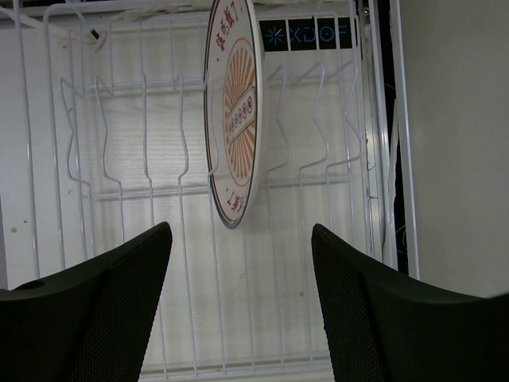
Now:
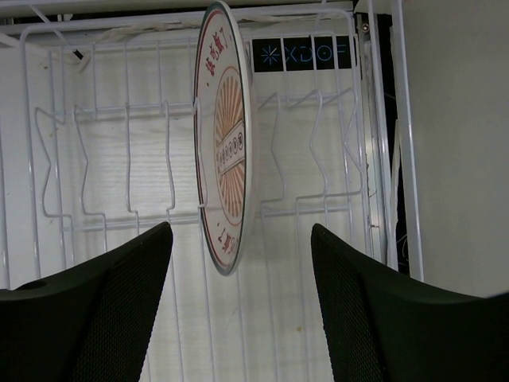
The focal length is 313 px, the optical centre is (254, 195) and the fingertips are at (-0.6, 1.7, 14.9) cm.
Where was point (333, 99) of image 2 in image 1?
[334, 75]
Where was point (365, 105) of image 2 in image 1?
[365, 85]
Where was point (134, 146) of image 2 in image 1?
[149, 120]
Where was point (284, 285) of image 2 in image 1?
[288, 253]
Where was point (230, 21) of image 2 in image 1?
out of view
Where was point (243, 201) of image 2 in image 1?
[253, 161]
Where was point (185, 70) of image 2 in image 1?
[196, 49]
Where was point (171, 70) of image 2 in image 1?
[182, 49]
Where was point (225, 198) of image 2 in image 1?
[233, 165]
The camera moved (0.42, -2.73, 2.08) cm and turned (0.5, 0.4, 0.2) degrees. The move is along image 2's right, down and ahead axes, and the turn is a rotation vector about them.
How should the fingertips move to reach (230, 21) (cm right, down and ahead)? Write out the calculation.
Same point in image 1: out of view, so can't triangulate
Depth by eye ≈ 15.3 cm
Right of the camera = (x − centre x) × depth ÷ focal length = (230 − 254) × 15.3 ÷ 313 = -1.2 cm
Down from the camera = (y − centre y) × depth ÷ focal length = (21 − 195) × 15.3 ÷ 313 = -8.5 cm
Offset = (right, down, depth) − fingertips = (-1.2, -8.5, 15.3) − (-0.6, 1.7, 14.9) = (-0.6, -10.2, 0.4) cm
Between the fingers? no
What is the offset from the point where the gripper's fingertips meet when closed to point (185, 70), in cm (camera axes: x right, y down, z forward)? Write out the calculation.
Same point in image 1: (196, 49)
Lens distortion: small
Corrected for the turn = (196, 49) rotated by (-0.5, -0.4, -0.2) degrees = (193, 52)
Parallax in y = 52 − 70 = -18 px
Pixels from centre = 52 − 195 = -143 px
Depth = (focal length × move down − pixels from centre × move ahead) ÷ parallax = (313 × (-2.73) − (-143) × 2.08) ÷ (-18) = (-854.49 − (-297.44)) ÷ (-18) = -557.05 ÷ (-18) = 30.9 cm
Right of the camera ≈ -6.9 cm
Down from the camera ≈ -12.5 cm
Offset = (right, down, depth) − fingertips = (-6.9, -12.5, 30.9) − (-0.6, 1.7, 14.9) = (-6.3, -14.2, 16.0) cm
Between the fingers? no
